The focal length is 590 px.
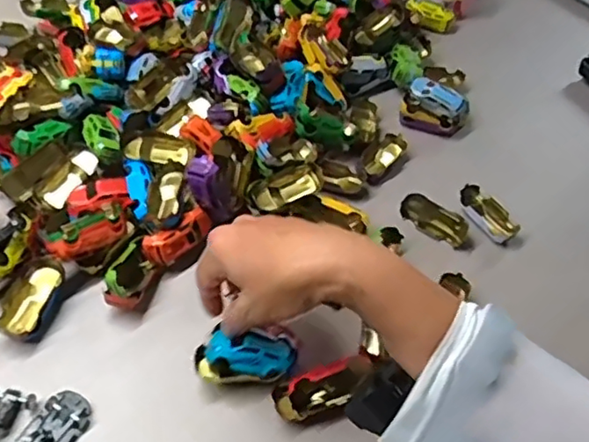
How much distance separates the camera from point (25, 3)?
26.72 inches

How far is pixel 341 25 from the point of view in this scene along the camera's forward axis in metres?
0.671

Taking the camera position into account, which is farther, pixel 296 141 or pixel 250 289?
pixel 296 141

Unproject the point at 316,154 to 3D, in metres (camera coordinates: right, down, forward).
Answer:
(0.021, -0.064, 0.572)

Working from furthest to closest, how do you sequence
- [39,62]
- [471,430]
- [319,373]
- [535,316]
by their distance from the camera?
[39,62], [535,316], [319,373], [471,430]

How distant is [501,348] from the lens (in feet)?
1.137

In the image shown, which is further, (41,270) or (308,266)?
(41,270)

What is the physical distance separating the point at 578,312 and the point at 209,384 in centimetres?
32.5

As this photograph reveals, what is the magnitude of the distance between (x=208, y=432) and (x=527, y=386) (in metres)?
0.214

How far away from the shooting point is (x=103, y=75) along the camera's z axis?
591 millimetres

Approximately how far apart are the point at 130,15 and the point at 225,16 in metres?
0.114

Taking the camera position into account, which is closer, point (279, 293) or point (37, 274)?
point (279, 293)

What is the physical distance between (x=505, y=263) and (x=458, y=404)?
0.218 m

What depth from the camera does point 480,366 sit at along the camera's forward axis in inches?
13.32

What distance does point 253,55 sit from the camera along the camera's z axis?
1.958 ft

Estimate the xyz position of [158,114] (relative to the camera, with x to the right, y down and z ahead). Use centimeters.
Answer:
(-13.5, -10.6, 58.9)

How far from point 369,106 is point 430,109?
6.5cm

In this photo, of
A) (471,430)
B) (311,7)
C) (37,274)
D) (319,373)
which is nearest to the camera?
(471,430)

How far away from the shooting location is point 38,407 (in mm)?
412

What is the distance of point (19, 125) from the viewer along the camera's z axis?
53.9cm

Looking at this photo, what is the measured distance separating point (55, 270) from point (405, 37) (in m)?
0.527

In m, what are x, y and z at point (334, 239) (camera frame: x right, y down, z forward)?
(0.024, 0.011, 0.357)

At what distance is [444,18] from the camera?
748 millimetres
